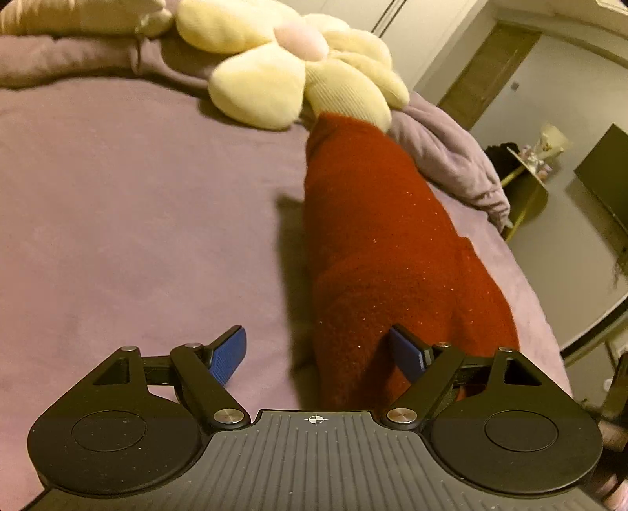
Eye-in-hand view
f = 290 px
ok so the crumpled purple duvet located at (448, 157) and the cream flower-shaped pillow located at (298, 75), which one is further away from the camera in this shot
The crumpled purple duvet
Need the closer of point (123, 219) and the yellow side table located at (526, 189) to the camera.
Point (123, 219)
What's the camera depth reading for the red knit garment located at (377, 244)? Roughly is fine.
18 cm
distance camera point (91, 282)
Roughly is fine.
17 cm
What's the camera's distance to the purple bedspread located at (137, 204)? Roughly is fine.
23 cm
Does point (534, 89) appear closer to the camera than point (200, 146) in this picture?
Nope
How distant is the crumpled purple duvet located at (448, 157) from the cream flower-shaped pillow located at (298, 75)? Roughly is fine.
37 cm
